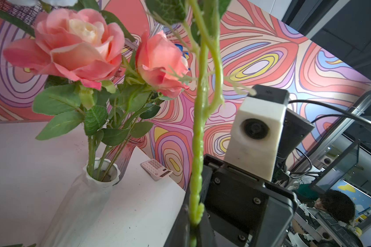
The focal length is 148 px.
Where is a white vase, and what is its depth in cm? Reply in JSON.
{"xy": [76, 206], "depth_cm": 28.4}
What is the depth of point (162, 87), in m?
0.184
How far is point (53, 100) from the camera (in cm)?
14.8
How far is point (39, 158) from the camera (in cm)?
48.9
